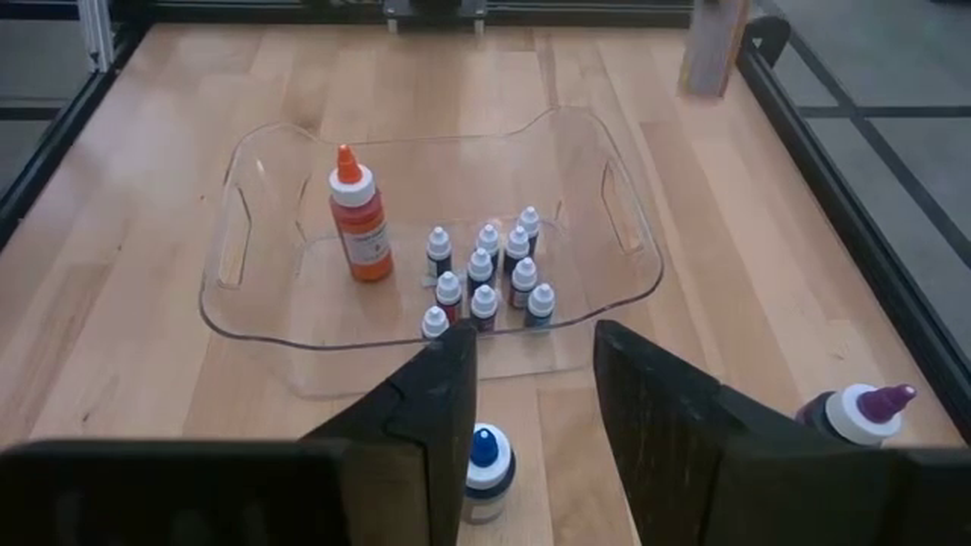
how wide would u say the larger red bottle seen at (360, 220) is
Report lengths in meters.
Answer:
roughly 0.033 meters
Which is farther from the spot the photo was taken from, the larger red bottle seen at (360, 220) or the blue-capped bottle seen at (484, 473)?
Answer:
the larger red bottle
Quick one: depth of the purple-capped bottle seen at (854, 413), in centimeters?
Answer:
roughly 25.3 centimeters
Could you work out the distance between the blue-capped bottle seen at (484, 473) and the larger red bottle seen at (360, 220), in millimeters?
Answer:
roughly 186 millimeters
